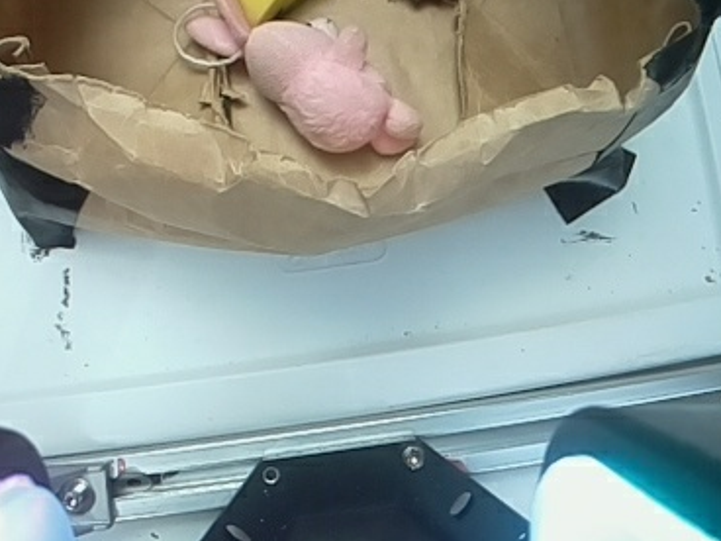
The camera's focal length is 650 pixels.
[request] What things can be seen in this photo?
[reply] A pink plush toy and part of a yellow object in a brown paper container with black tape, on a white surface with a metal rail and black gripper parts in front.
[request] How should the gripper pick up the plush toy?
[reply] Close gently around its soft body and lift it straight up, clear of the paper rim.
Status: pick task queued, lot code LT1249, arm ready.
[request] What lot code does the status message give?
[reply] LT1249
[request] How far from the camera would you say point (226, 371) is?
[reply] 283 mm.
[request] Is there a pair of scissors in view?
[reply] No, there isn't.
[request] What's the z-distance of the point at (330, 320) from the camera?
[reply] 287 mm.
